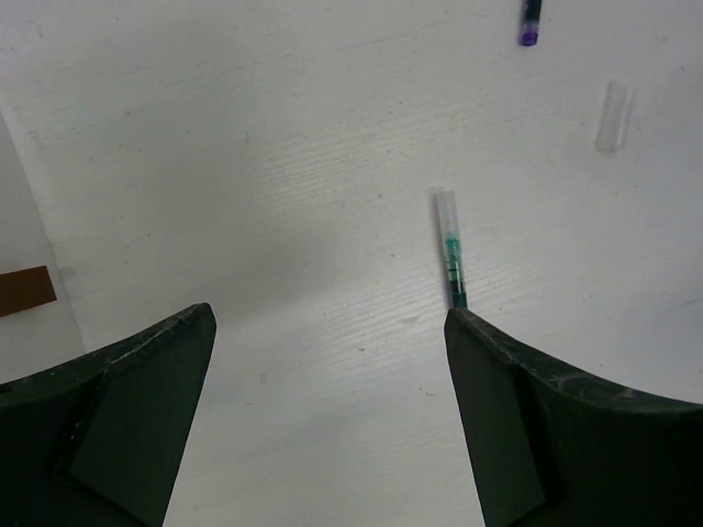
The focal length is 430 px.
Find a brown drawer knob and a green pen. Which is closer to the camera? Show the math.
Brown drawer knob: pixel (24, 290), depth ≈ 21.6 cm
Green pen: pixel (450, 258), depth ≈ 27.7 cm
Depths: 21.6 < 27.7
Closer: brown drawer knob
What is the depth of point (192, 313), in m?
0.134
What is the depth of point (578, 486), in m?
0.066
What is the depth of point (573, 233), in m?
0.288
